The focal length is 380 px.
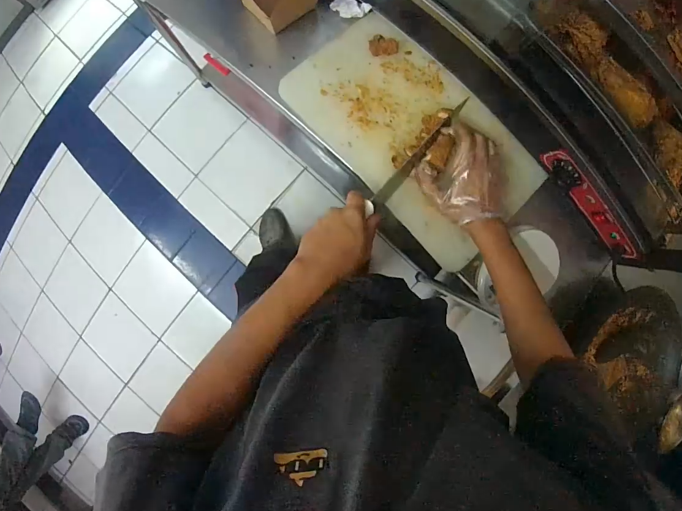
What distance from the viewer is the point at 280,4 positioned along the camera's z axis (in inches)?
20.69

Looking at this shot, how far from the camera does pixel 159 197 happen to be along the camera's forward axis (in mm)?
1331

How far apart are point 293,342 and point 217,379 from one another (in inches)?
3.49

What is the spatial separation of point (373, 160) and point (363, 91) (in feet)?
0.355

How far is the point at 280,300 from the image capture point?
0.384m

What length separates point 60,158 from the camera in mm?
1254

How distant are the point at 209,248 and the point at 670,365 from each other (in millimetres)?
1462

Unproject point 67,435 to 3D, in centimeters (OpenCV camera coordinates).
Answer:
(-134.7, 88.2, 133.1)

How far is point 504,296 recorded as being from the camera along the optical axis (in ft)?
1.517

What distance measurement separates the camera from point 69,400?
1.356m

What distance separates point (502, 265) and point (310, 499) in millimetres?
380

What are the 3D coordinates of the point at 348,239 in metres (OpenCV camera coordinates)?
(0.009, -0.019, 0.440)

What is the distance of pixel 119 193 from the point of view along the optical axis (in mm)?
1306

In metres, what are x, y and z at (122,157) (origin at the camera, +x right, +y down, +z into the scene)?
(-0.886, -0.397, 1.310)

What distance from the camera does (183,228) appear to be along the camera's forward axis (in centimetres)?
133.9

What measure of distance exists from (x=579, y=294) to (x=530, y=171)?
0.875ft

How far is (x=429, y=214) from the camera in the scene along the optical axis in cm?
54.2
